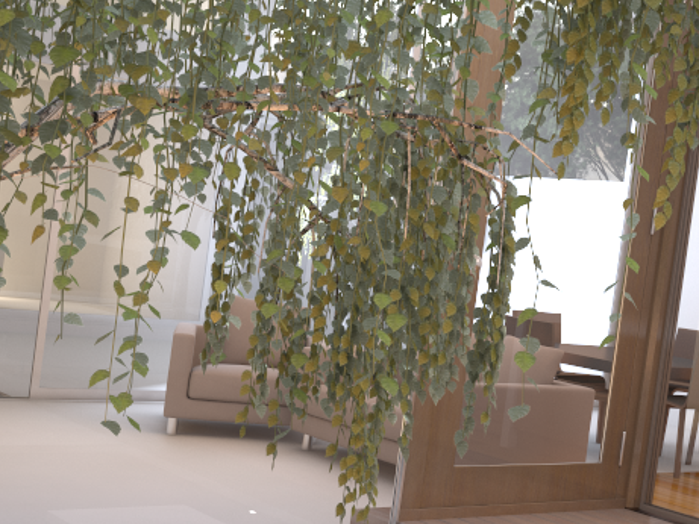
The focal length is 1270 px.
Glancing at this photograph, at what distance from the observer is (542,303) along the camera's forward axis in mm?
5156

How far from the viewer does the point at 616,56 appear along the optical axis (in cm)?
172

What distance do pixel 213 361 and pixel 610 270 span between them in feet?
9.24

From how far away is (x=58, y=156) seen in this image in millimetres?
1344

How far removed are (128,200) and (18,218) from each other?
2878 mm

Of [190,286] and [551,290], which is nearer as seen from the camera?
[190,286]

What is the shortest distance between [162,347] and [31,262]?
1.49 feet

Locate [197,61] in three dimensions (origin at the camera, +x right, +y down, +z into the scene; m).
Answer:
(-0.15, -0.21, 1.51)

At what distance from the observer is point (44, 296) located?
4.33 metres

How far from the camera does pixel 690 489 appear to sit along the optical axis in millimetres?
5169

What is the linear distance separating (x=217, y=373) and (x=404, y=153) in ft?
8.06

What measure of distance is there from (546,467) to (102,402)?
5.58 ft

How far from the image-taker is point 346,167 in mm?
2357

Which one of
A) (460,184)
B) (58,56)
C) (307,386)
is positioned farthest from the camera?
(307,386)

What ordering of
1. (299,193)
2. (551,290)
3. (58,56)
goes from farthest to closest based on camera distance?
(551,290)
(299,193)
(58,56)

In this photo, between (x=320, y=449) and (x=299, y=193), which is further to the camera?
(x=320, y=449)

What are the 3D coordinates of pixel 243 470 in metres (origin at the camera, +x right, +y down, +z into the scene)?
(-0.33, 0.70, 4.64)

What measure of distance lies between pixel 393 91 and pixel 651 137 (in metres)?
3.96

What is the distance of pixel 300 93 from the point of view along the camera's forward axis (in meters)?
1.82

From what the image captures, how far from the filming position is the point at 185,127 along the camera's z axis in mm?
1478

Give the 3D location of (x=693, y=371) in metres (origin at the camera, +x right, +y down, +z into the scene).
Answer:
(1.36, 0.45, 5.23)

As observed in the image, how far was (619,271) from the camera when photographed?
533cm

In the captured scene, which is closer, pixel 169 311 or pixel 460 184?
pixel 460 184
